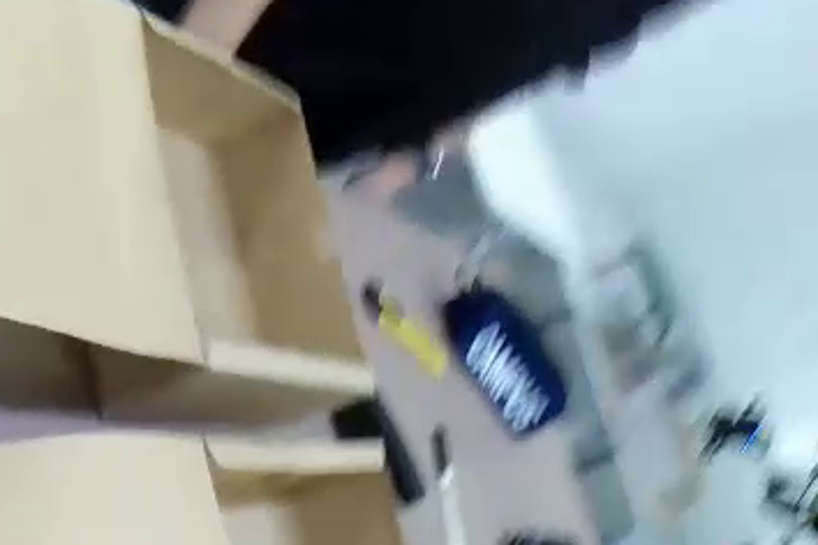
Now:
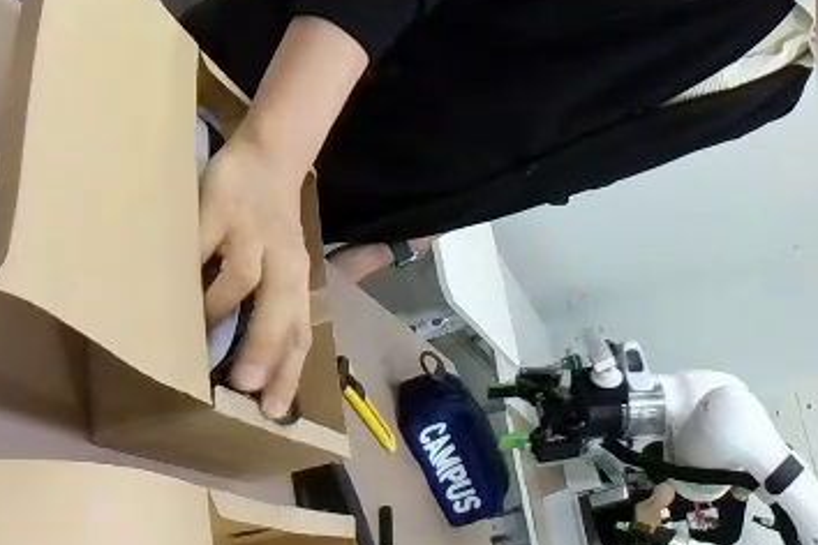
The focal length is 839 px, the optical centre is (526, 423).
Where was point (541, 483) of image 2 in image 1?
[621, 380]
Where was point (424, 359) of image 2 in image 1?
[458, 277]
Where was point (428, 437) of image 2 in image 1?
[476, 355]
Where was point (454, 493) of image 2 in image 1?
[512, 407]
